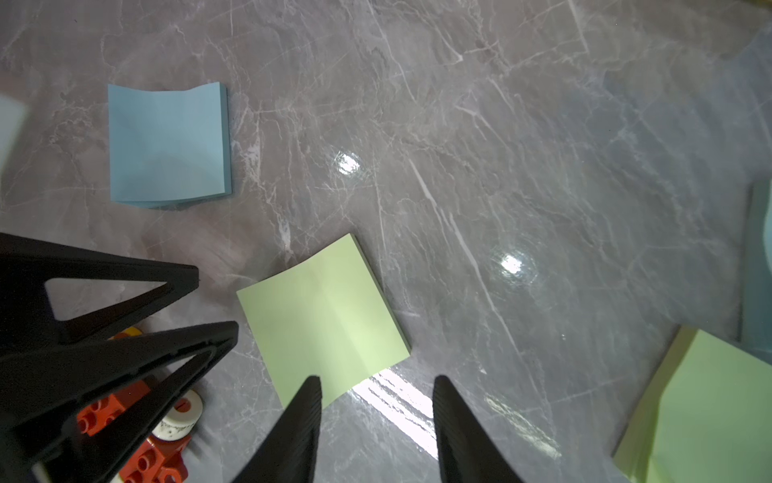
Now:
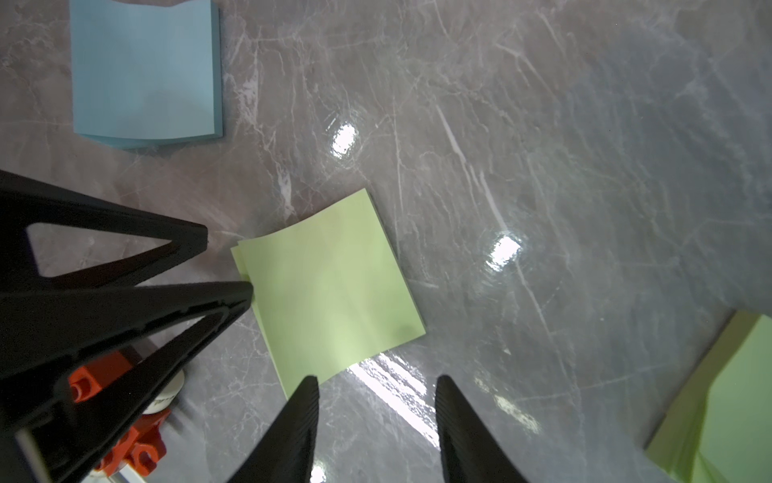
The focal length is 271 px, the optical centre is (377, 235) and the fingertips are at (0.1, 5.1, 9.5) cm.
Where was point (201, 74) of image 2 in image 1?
[211, 142]
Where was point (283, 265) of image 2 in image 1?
[281, 304]
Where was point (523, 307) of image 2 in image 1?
[494, 330]
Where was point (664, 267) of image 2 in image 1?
[614, 289]
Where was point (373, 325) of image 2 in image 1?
[364, 352]
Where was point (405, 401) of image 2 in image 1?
[397, 419]
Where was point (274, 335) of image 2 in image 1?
[276, 366]
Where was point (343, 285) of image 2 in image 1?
[336, 318]
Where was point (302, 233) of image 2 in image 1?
[296, 275]
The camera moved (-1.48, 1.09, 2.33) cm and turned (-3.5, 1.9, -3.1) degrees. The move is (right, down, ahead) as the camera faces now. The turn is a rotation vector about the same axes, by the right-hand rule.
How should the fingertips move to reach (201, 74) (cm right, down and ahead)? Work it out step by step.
In image 1: (211, 142)
Lens distortion: small
With the camera's turn undone = (211, 142) rotated by (3.5, -1.9, 3.1) degrees = (200, 111)
Shift in y = 111 - 74 = 37 px
Pixels from centre = 111 - 235 = -124 px
Depth = (focal length * move down - pixels from centre * move ahead) / shift = (271 * 1.09 - (-124) * 2.33) / 37 = (295.39 - (-288.92)) / 37 = 584.31 / 37 = 15.8 cm
Right of the camera ~ -10.3 cm
Down from the camera ~ -8.8 cm
From the fingertips = (right, down, depth) - fingertips = (-10.3, -8.8, 15.8) - (0.1, 5.1, 9.5) = (-10.4, -13.9, 6.3) cm
Between the fingers? no
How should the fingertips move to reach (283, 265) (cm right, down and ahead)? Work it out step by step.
In image 1: (281, 304)
Lens distortion: small, but non-square pixels can throw off triangulation
Depth by eye ~ 15.0 cm
Right of the camera ~ -5.2 cm
Down from the camera ~ 1.5 cm
From the fingertips = (right, down, depth) - fingertips = (-5.2, 1.5, 15.0) - (0.1, 5.1, 9.5) = (-5.3, -3.6, 5.5) cm
Between the fingers? no
